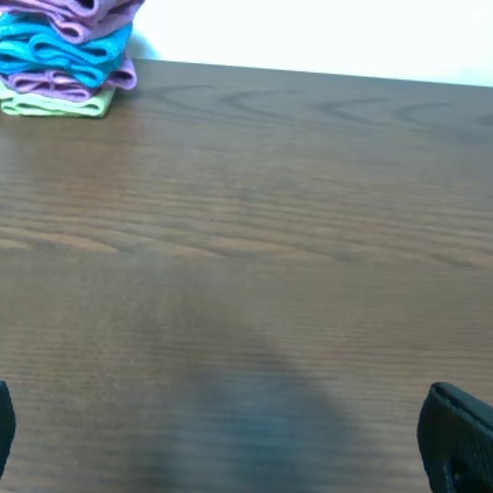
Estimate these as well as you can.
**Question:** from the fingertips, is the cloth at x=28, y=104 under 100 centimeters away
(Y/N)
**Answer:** Y

